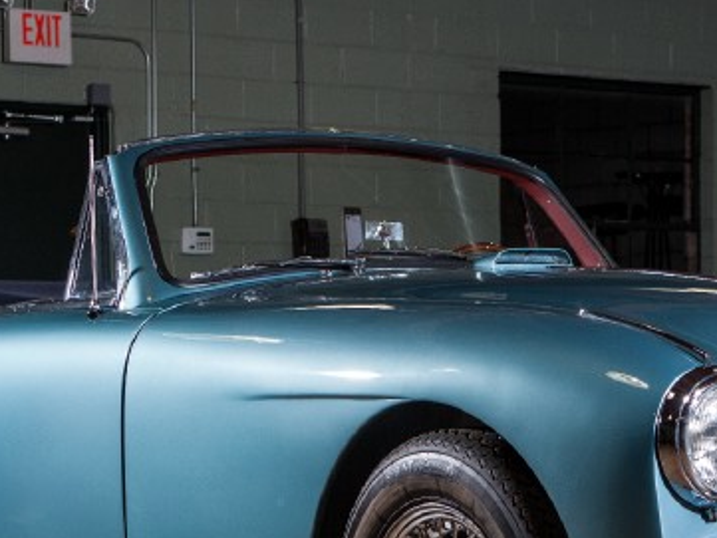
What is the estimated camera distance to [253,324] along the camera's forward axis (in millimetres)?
4157

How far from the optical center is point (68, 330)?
4652 mm

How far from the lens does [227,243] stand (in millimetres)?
5043

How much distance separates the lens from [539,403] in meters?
3.48

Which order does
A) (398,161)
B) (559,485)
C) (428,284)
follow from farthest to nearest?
(398,161)
(428,284)
(559,485)

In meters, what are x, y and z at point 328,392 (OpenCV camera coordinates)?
(-0.05, 0.21, 3.89)

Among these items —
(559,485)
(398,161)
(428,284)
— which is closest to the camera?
(559,485)

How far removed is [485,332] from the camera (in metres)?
3.65

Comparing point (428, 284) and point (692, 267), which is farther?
point (692, 267)

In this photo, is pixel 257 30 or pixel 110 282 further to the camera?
pixel 257 30

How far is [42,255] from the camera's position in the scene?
41.9 feet

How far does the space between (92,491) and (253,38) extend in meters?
9.15

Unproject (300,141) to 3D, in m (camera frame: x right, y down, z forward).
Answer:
(-0.13, -0.28, 5.12)

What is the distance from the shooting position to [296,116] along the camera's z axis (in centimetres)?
1355

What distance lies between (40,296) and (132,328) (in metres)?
1.25

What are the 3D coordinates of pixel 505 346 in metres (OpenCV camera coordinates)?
(0.23, 0.12, 3.59)

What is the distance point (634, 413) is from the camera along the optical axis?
3347 mm

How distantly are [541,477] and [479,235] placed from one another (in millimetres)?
1597

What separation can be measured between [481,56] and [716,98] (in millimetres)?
1912

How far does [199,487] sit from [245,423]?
0.59ft

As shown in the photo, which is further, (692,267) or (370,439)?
(692,267)

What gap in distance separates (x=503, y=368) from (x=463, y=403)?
3.7 inches

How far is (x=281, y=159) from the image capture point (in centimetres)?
524
